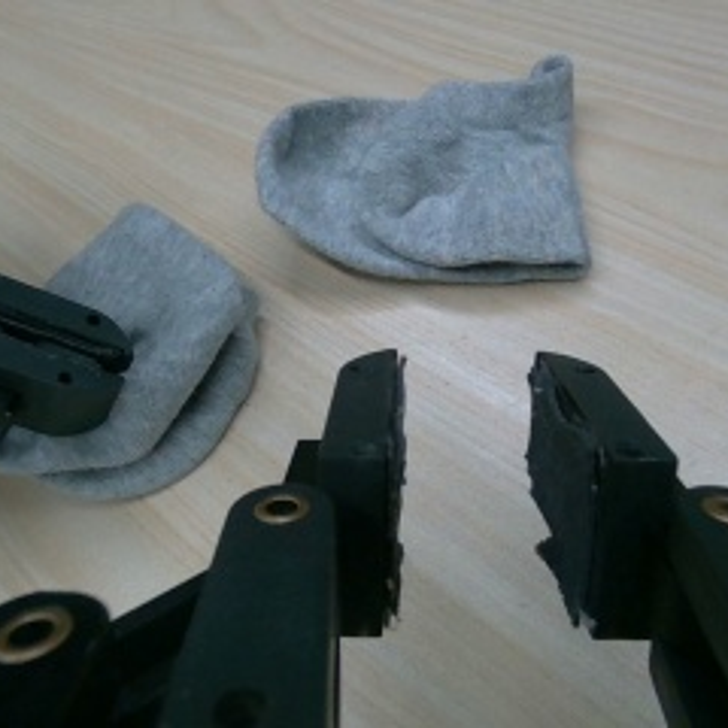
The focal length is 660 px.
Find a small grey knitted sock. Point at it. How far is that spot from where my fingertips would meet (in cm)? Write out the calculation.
Where the fingertips would meet: at (460, 402), depth ≈ 11.2 cm
Small grey knitted sock: at (420, 186), depth ≈ 19.6 cm
Ahead = object depth − fingertip depth = 19.6 − 11.2 = 8.4 cm
Right of the fingertips ≈ -0.5 cm
Down from the fingertips ≈ -5.9 cm
Straight-line distance = √(ahead² + right² + down²) = √(8.4² + (-0.5)² + (-5.9)²) = 10.3 cm
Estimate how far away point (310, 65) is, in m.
0.260
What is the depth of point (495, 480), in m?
0.154
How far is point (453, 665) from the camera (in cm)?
13.4
